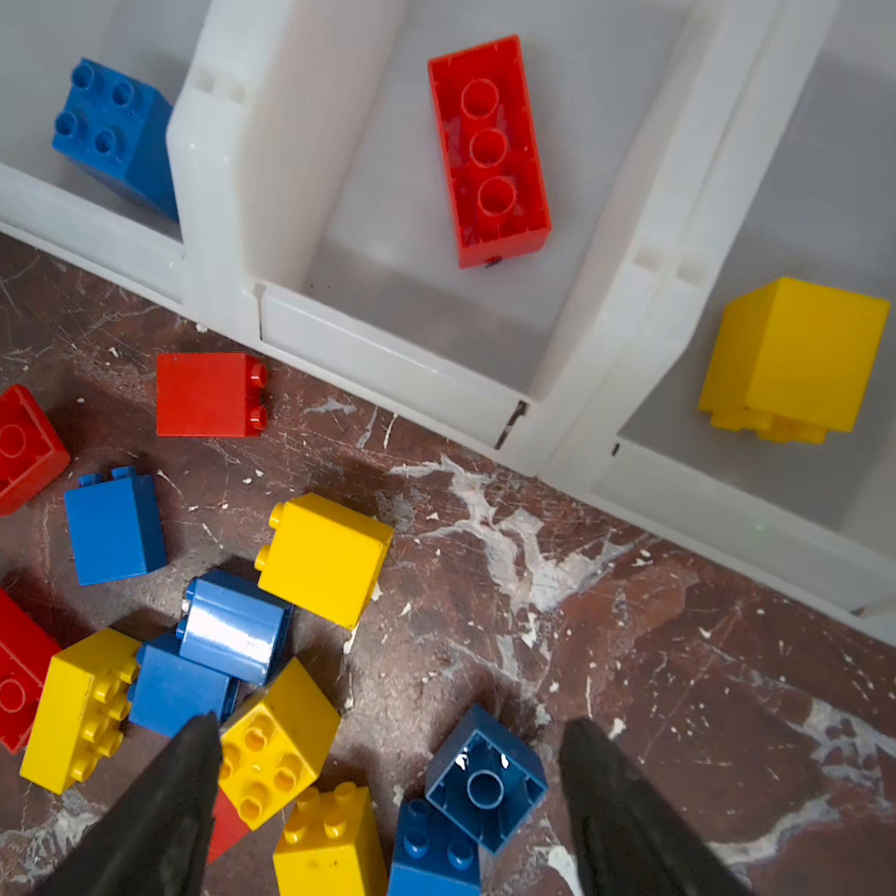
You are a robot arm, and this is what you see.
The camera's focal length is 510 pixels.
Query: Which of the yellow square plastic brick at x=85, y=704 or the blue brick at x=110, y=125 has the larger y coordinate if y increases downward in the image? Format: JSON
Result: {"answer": "the yellow square plastic brick"}
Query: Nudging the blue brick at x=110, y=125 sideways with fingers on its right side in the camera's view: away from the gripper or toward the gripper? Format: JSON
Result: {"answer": "away from the gripper"}
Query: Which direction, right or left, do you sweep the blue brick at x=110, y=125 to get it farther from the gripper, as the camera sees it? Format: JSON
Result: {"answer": "left"}
